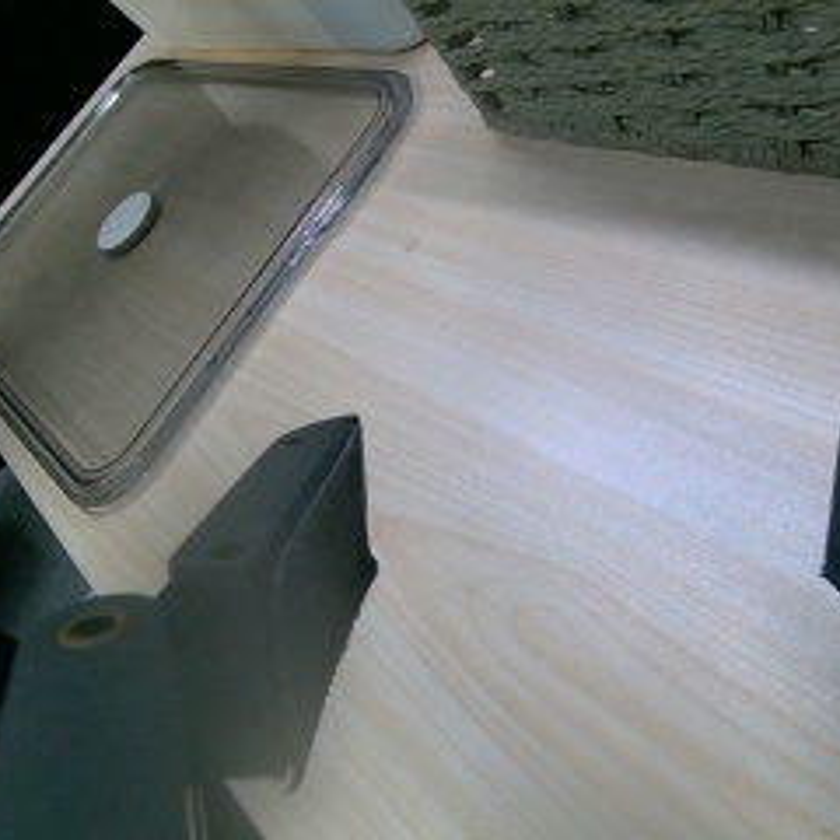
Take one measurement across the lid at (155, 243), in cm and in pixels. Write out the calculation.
Physical size ≈ 20.3 cm
Edge pixels: (12, 421), (296, 70)
Apparent size = √((296 - 12)² + (421 - 70)²) = 452 px
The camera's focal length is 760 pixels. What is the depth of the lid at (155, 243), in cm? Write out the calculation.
Depth = focal length × physical size / apparent size = 760 × 20.3 / 452 = 34.1 cm
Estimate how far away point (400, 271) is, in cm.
24.6
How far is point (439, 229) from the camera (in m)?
0.247
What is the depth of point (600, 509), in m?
0.168
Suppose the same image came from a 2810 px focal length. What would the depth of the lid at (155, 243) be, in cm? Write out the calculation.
Depth = focal length × physical size / apparent size = 2810 × 20.3 / 452 = 126.2 cm
